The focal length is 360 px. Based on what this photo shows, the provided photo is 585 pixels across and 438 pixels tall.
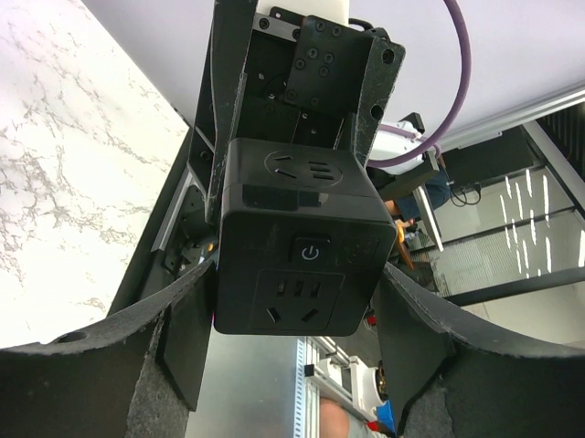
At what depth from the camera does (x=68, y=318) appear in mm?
419

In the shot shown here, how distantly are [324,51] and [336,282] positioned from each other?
146 mm

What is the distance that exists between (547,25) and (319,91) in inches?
27.72

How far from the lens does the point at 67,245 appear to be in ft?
1.464

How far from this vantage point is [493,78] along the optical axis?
0.746 m

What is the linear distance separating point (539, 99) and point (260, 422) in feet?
2.922

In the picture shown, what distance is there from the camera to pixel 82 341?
6.7 cm

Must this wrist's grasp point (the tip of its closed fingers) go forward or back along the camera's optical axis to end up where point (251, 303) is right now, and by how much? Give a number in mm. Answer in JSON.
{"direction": "back", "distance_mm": 20}

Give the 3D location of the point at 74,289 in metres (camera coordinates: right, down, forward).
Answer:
(-0.275, 0.086, 0.436)

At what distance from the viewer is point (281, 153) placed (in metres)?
0.145

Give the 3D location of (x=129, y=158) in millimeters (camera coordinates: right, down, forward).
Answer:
(-278, -102, 588)

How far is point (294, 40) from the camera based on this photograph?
0.685 feet

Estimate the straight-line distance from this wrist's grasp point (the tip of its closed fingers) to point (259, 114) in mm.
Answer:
113

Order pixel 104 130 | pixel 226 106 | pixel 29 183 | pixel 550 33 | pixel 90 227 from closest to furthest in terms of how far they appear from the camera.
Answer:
pixel 226 106 → pixel 29 183 → pixel 90 227 → pixel 104 130 → pixel 550 33

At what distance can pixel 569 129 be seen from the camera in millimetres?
3867

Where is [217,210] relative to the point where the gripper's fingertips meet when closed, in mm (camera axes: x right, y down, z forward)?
(-35, -23, 13)

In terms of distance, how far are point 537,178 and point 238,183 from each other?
5056 millimetres

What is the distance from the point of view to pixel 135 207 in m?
0.567

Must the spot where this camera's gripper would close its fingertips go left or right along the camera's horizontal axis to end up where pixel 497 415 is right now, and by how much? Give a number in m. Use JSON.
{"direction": "right", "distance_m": 0.035}

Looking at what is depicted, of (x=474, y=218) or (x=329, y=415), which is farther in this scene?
(x=474, y=218)

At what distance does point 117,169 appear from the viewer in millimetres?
556

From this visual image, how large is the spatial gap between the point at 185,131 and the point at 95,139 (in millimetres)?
237

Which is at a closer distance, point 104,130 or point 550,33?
point 104,130

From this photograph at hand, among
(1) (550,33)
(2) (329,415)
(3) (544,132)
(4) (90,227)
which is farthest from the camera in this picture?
(3) (544,132)

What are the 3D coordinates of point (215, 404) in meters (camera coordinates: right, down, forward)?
(-0.136, 0.305, 0.587)

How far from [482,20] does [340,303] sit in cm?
74.8

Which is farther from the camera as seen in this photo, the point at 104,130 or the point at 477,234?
the point at 477,234
